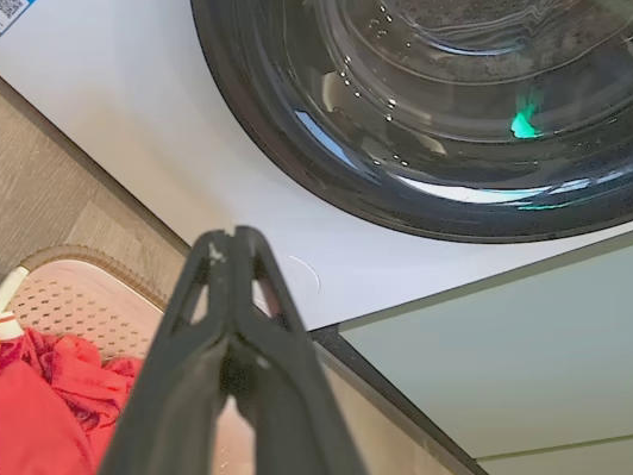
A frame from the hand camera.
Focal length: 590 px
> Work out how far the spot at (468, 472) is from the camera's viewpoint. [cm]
111.7 centimetres.
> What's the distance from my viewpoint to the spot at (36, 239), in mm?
570 millimetres.
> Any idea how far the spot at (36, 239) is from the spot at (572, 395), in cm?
72.8 centimetres.
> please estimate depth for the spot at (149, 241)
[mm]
699 millimetres.
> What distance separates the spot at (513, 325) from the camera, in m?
0.762 metres.
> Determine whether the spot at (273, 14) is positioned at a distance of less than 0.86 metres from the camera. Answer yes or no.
Yes.
